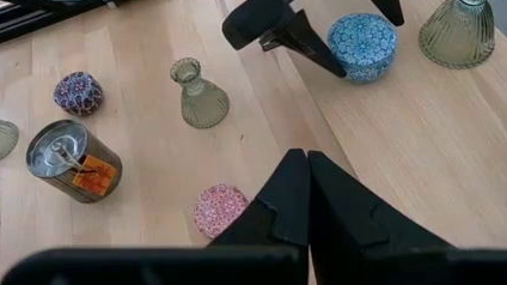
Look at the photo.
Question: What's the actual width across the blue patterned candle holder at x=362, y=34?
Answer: I'd estimate 59 millimeters.

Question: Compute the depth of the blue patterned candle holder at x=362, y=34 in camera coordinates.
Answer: Roughly 349 millimeters from the viewpoint.

